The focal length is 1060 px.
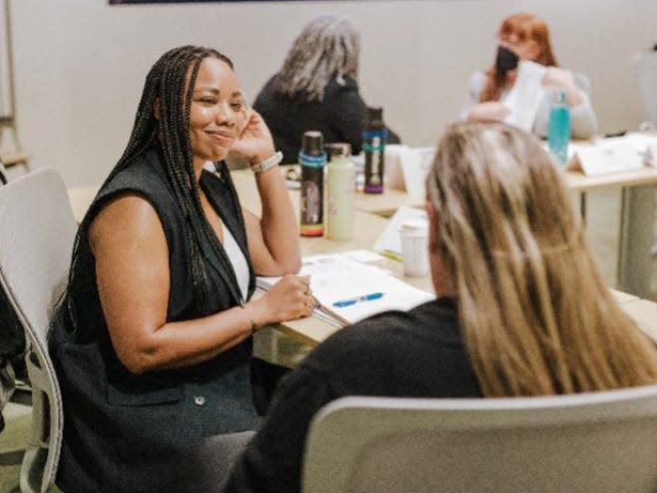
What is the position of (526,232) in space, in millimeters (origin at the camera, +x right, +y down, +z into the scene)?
(211, -15, 1139)

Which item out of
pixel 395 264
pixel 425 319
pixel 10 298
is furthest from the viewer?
pixel 395 264

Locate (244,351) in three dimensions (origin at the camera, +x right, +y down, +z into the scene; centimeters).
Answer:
(-16, 20, 201)

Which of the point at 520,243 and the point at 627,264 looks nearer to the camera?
the point at 520,243

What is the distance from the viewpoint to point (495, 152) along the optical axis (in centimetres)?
118

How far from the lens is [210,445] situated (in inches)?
66.9

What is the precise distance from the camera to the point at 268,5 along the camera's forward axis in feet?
17.8

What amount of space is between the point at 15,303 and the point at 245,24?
387cm

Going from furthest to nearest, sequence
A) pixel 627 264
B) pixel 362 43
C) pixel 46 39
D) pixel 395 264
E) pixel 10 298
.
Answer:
pixel 362 43 > pixel 46 39 > pixel 627 264 > pixel 395 264 > pixel 10 298

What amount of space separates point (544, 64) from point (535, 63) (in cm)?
27

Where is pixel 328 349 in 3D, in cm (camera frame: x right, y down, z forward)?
(0, 11, 117)

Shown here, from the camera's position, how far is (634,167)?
3.57 meters

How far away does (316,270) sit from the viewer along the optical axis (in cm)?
229

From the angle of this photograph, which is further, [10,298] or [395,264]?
[395,264]

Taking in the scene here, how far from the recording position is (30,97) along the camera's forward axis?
4909mm

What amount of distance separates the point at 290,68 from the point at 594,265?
289 centimetres

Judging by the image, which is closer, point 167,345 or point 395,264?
point 167,345

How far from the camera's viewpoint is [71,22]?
16.1ft

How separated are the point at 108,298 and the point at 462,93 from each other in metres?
4.69

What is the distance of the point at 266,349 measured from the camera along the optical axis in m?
2.32

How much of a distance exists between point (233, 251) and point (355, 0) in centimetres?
383

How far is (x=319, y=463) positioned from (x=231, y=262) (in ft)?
3.54

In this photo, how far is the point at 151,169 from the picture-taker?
1926 mm
